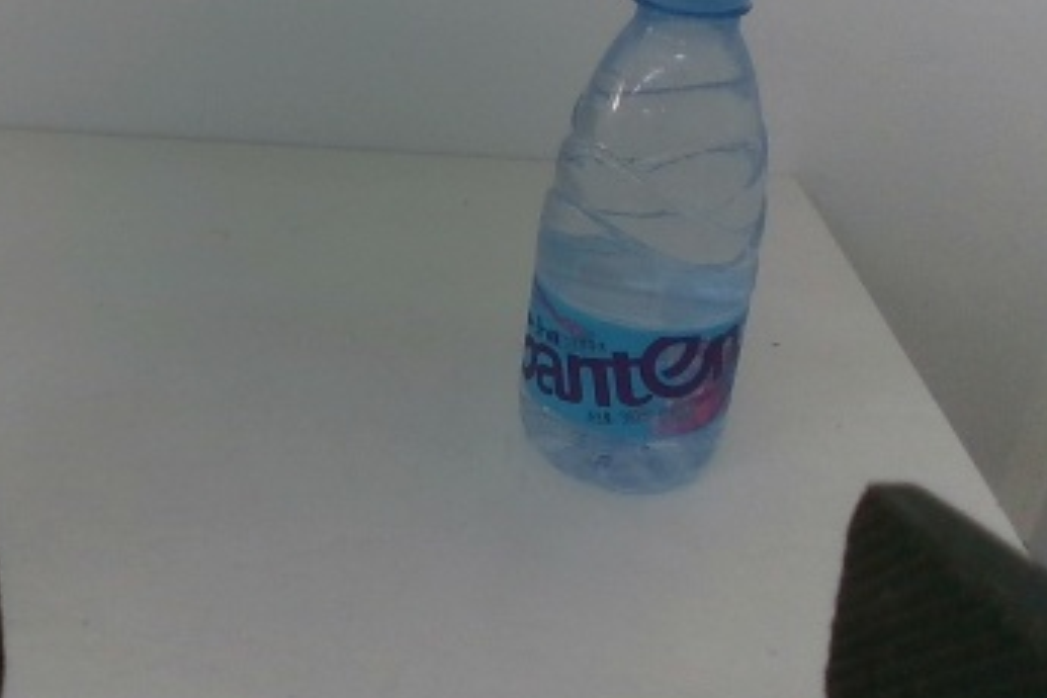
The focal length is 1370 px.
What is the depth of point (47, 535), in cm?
37.9
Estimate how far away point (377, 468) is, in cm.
41.8
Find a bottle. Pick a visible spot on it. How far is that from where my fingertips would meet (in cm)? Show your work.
Where the fingertips would meet: pixel (422, 583), depth ≈ 11.9 cm
Bottle: pixel (653, 210), depth ≈ 37.0 cm
Forward = object depth - fingertip depth = 37.0 - 11.9 = 25.1 cm
Right of the fingertips ≈ 7.6 cm
Down from the fingertips ≈ -3.3 cm
Straight-line distance = √(forward² + right² + down²) = √(25.1² + 7.6² + (-3.3)²) = 26.4 cm
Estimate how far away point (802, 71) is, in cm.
61.2
